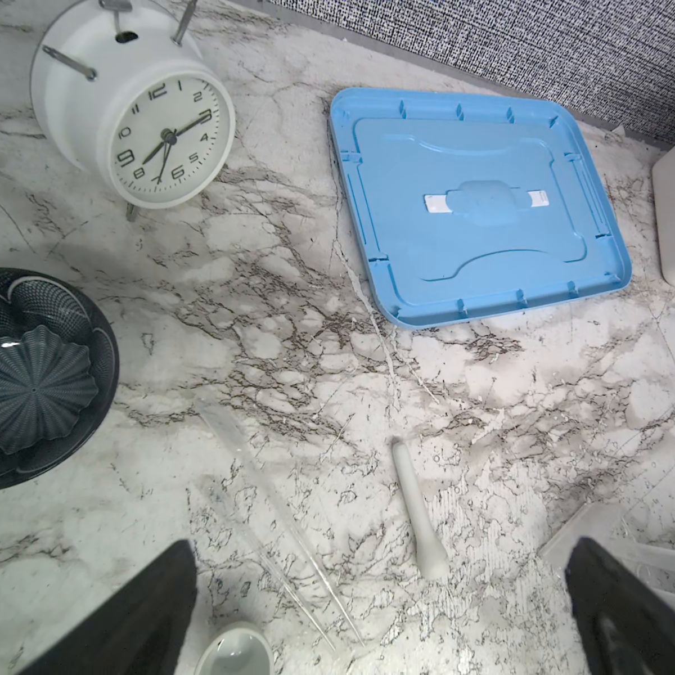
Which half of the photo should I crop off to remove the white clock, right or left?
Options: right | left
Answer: left
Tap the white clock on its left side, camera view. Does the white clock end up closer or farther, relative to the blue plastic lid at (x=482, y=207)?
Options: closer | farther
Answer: closer
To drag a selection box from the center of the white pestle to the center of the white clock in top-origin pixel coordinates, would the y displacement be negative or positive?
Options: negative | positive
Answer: negative
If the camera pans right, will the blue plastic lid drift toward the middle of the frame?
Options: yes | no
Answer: yes
